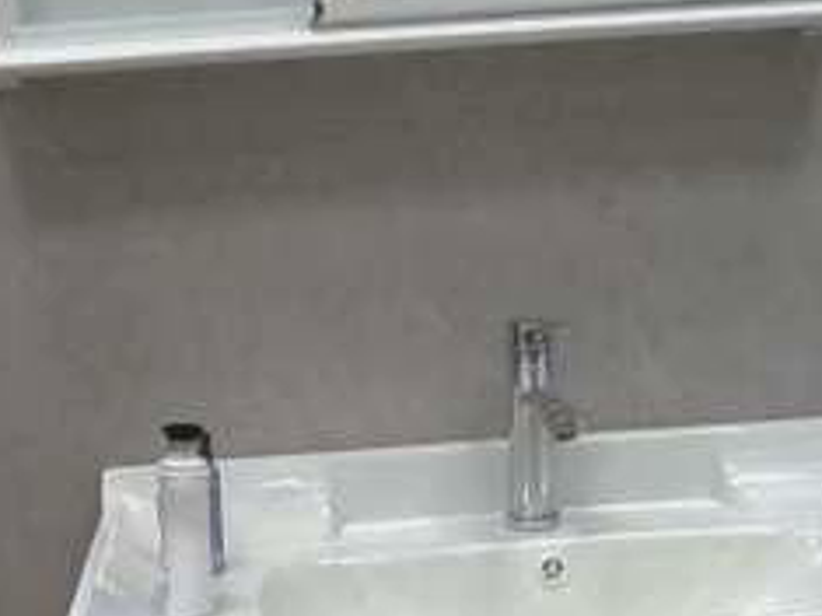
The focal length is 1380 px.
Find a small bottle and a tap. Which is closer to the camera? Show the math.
Small bottle: at (187, 467), depth ≈ 102.3 cm
Tap: at (543, 421), depth ≈ 123.9 cm
Depths: 102.3 < 123.9
Answer: small bottle
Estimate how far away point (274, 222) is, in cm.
129.2
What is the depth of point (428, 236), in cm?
129.6
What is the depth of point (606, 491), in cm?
129.4
